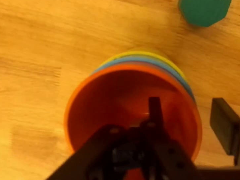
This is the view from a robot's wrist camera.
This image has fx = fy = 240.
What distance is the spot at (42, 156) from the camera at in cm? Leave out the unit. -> 31.1
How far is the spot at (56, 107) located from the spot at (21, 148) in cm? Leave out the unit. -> 7.7
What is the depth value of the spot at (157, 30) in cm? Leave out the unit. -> 23.5
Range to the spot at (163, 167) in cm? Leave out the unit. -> 8.7
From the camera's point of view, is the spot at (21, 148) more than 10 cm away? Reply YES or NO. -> YES.
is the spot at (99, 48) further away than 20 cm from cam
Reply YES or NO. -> YES.
